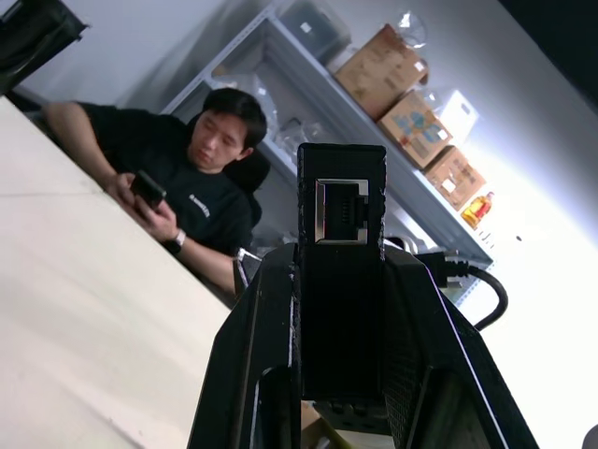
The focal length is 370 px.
how far the seated person seen at (195, 178) from the box seen at (341, 280)
[mm] Answer in JSON. -> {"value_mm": 1083}
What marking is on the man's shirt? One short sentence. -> The shirt has small, light-coloured lettering on the chest.
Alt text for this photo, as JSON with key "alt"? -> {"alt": "Tilted view past a black gripper of a man looking at a handheld device by a pale table"}
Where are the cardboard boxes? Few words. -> On top of the grey shelf
Tell me how far into the scene the point at (199, 119) sits, measured from the camera. [mm] Answer in JSON. -> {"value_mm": 1041}
